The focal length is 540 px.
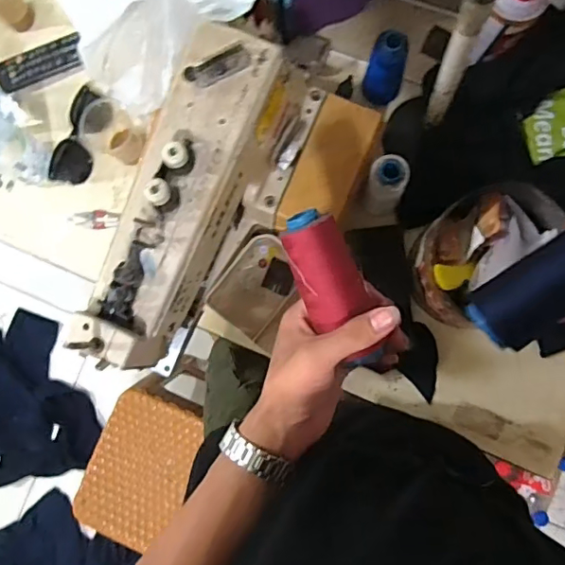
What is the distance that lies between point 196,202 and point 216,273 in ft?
0.578

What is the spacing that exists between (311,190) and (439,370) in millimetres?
293

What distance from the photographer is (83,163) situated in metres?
0.785

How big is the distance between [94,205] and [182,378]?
60.4 cm

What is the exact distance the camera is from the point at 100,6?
60.2cm

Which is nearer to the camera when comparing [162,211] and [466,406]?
[162,211]

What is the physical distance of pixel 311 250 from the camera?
0.387 meters

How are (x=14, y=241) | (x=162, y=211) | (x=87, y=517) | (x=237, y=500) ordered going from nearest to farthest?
(x=237, y=500)
(x=162, y=211)
(x=14, y=241)
(x=87, y=517)

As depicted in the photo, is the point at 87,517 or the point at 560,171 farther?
the point at 87,517

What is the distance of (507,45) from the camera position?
634 mm

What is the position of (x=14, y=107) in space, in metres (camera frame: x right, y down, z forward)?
(-0.392, -0.254, 0.784)

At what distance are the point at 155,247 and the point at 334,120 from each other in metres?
0.270

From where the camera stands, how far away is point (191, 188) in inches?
19.09

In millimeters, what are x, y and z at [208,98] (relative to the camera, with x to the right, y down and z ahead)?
(-67, -164, 491)

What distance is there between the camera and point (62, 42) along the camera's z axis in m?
0.789

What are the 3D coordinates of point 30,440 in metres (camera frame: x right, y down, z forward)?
(-0.684, 0.429, 1.399)

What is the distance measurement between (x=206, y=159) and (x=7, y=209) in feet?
1.512

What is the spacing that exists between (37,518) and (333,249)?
1.335m

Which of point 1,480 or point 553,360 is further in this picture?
point 1,480

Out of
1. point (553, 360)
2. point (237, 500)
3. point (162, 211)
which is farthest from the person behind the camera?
point (553, 360)

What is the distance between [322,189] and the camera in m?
0.630

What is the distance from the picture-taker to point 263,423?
38.9 centimetres

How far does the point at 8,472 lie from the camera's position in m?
1.387
